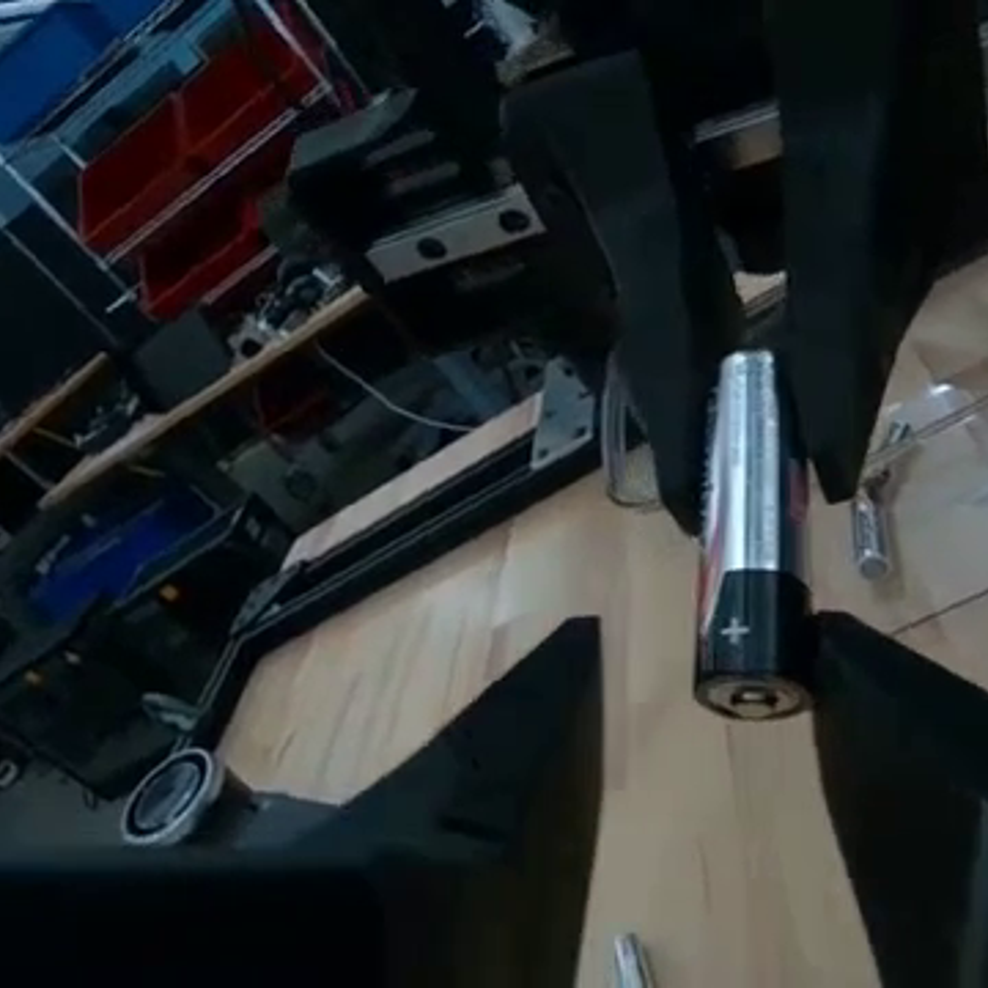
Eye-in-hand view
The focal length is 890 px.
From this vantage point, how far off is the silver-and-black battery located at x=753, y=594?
It's about 10.1 centimetres away.
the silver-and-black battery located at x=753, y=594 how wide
About 1.1 centimetres across.
